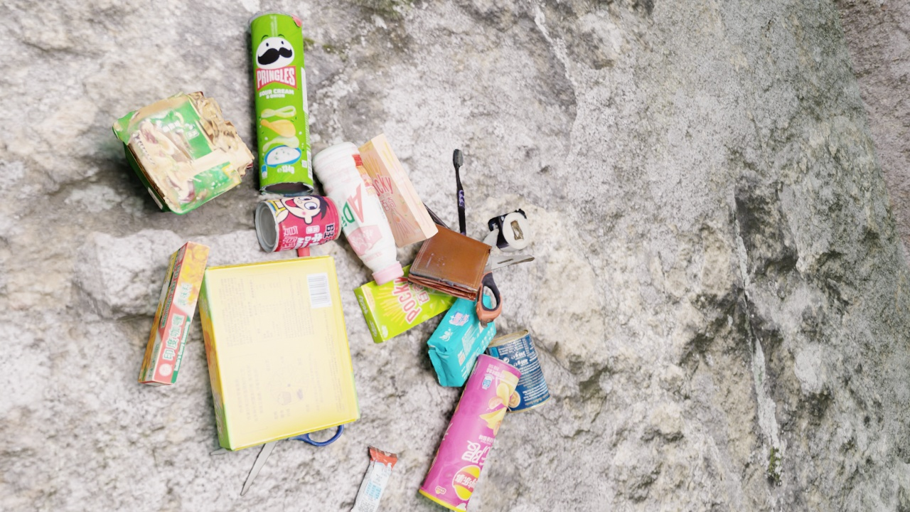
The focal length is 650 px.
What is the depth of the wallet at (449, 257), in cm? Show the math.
Edge pixels: (417, 252), (484, 275)
Physical span across the line of sight ≈ 10.1 cm
Apparent span = √((484 − 417)² + (275 − 252)²) = 71 px
Depth = focal length × physical span / apparent span = 650 × 10.1 / 71 = 92.5 cm
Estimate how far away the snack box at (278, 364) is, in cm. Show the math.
Edge pixels: (259, 262), (286, 438)
Physical span across the line of sight ≈ 21.5 cm
Apparent span = √((286 − 259)² + (438 − 262)²) = 178 px
Depth = focal length × physical span / apparent span = 650 × 21.5 / 178 = 78.5 cm
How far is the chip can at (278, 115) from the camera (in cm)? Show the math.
Edge pixels: (275, 12), (287, 195)
Physical span across the line of sight ≈ 24.1 cm
Apparent span = √((287 − 275)² + (195 − 12)²) = 183 px
Depth = focal length × physical span / apparent span = 650 × 24.1 / 183 = 85.6 cm
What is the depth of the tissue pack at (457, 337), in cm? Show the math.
Edge pixels: (476, 303), (434, 368)
Physical span across the line of sight ≈ 11.4 cm
Apparent span = √((476 − 434)² + (368 − 303)²) = 77 px
Depth = focal length × physical span / apparent span = 650 × 11.4 / 77 = 96.2 cm
